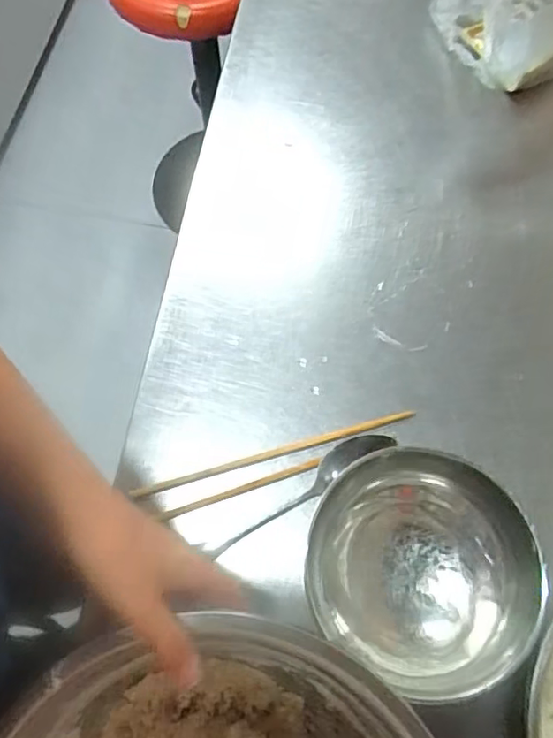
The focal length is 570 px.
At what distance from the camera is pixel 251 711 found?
374 millimetres

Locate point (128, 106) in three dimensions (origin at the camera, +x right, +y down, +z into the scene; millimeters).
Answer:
(-380, -667, 1494)

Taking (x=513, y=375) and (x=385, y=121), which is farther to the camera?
(x=385, y=121)

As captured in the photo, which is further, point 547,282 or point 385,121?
point 385,121

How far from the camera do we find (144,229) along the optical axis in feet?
4.863

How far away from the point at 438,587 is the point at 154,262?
124.3cm

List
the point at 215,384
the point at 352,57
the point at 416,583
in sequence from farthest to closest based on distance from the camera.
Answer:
1. the point at 352,57
2. the point at 215,384
3. the point at 416,583

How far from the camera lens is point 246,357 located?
0.491 metres

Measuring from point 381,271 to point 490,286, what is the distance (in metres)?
0.097

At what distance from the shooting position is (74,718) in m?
0.331

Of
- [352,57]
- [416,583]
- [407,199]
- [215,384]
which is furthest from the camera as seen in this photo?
[352,57]

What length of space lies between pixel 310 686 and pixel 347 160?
45.8cm

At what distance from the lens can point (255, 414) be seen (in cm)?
47.2

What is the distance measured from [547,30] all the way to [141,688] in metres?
0.628

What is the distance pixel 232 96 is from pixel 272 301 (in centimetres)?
22.8

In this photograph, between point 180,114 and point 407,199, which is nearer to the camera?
point 407,199

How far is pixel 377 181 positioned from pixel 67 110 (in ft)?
4.254

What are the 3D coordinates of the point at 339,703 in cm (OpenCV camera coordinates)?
(4.0, 21.1, 35.1)

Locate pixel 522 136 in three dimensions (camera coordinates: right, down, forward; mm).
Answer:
(239, -226, 591)

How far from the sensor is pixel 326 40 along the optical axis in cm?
62.8

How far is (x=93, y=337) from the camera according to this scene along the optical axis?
1.527 meters

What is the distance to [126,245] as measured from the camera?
149.8cm

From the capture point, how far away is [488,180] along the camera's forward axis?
0.569m
